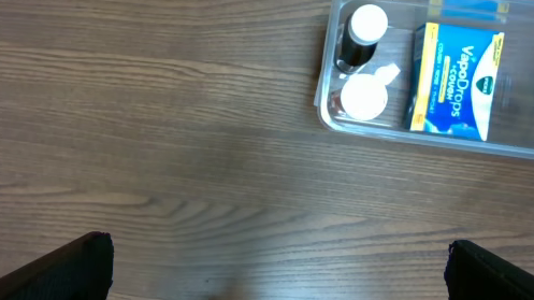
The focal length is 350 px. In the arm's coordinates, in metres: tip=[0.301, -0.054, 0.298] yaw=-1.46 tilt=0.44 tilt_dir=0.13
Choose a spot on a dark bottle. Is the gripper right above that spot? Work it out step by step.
Dark bottle: pixel (366, 22)
Where the gripper would land: (280, 154)
Gap right in the picture ≈ 0.070 m
Gap up in the picture ≈ 0.118 m
Picture right, in the arm's axes = (cos(yaw), sin(yaw)) = (cos(-1.46), sin(-1.46)) = (0.111, -0.994)
Picture up, in the arm's axes = (-sin(yaw), cos(yaw)) = (0.994, 0.111)
Move = gap right · picture right + gap up · picture up = 0.070 · (0.111, -0.994) + 0.118 · (0.994, 0.111) = (0.125, -0.056) m
Goal = tip + move = (0.301, -0.054) + (0.125, -0.056) = (0.426, -0.110) m
Length of the move = √(0.125² + (-0.056)²) = 0.137 m
Lined up (within 0.02 m)? 0.137 ≥ 0.02, so no
